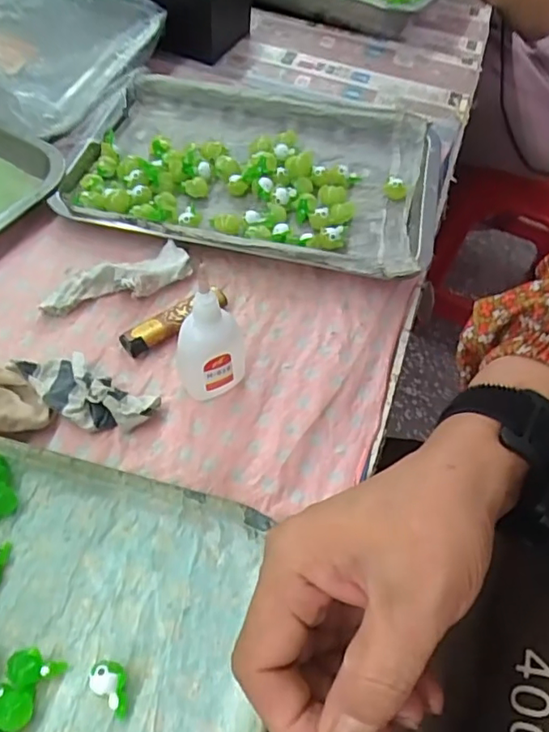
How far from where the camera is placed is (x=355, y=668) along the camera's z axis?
0.191m

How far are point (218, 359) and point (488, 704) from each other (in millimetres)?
232

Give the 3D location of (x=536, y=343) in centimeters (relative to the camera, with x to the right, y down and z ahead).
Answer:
(13.1, -1.1, 27.8)

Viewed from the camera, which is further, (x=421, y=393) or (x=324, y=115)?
(x=421, y=393)

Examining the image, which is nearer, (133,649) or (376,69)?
(133,649)

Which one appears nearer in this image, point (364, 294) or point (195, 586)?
point (195, 586)

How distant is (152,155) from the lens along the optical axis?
500 millimetres

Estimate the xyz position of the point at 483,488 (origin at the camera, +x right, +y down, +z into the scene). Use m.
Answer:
(0.082, 0.048, 0.219)

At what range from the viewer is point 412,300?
0.440 metres

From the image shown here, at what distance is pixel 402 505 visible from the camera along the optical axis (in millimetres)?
212

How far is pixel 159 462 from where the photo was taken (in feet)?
1.130

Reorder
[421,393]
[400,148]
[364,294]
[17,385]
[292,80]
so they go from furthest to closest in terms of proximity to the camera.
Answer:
1. [421,393]
2. [292,80]
3. [400,148]
4. [364,294]
5. [17,385]

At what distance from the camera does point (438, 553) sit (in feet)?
0.644

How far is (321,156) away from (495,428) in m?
0.349

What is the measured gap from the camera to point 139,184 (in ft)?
1.498

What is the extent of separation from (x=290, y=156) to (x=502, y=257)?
1126 millimetres

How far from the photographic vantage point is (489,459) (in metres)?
0.228

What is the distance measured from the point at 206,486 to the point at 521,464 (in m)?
0.180

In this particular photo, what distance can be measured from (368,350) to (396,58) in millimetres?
404

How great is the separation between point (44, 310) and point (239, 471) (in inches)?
7.33

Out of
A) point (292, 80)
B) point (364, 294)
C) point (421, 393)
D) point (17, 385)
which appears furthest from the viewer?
point (421, 393)

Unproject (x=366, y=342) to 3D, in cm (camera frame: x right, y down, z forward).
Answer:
(6.8, -1.7, 41.0)

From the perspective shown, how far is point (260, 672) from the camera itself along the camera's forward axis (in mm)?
202
